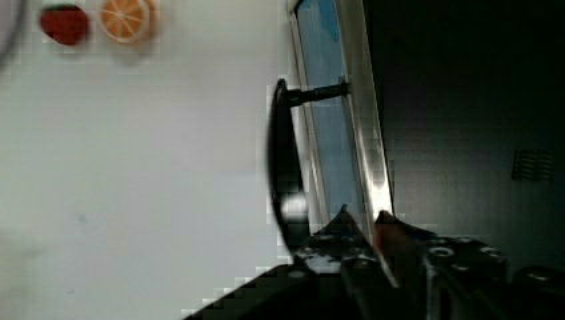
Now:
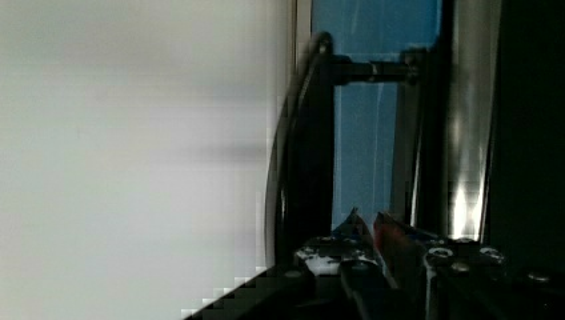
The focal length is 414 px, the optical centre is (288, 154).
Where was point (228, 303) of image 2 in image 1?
on the gripper
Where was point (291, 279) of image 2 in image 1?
on the gripper
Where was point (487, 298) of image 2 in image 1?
on the gripper
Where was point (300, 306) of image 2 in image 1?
on the gripper
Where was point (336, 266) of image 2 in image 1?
on the gripper
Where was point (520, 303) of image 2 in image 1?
on the gripper
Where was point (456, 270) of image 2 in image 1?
on the gripper
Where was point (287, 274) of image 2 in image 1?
on the gripper
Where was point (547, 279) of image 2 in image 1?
on the gripper
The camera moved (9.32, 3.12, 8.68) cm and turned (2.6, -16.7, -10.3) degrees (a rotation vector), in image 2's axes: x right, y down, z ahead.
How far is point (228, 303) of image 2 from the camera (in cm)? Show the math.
In image 1: it moves with the camera, so can't triangulate
Estimated depth ~ 9.5 cm
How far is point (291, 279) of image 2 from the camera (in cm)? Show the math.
In image 1: it moves with the camera, so can't triangulate
Estimated depth ~ 10.7 cm
